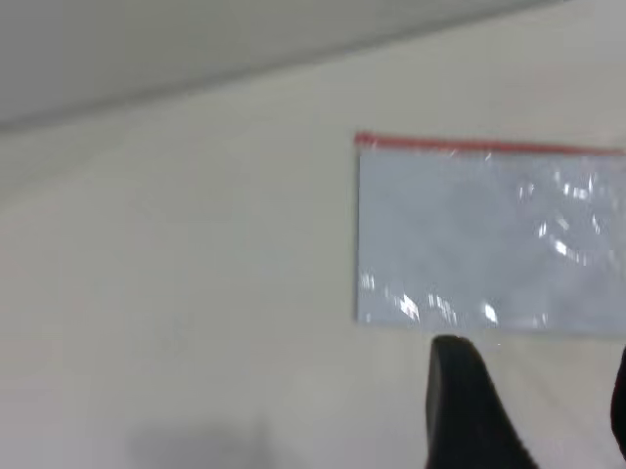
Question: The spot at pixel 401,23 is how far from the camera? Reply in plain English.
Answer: The spot at pixel 401,23 sits about 60.7 cm away.

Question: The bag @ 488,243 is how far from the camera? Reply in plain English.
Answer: The bag @ 488,243 sits about 53.6 cm away.

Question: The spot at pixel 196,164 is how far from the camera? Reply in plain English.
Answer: The spot at pixel 196,164 sits about 55.6 cm away.

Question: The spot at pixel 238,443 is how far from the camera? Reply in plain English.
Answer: The spot at pixel 238,443 sits about 48.3 cm away.

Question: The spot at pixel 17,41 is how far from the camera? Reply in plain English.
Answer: The spot at pixel 17,41 sits about 48.0 cm away.

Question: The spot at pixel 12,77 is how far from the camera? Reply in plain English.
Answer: The spot at pixel 12,77 sits about 51.4 cm away.

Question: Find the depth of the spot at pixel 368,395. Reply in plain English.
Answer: It's roughly 50.3 cm from the lens.

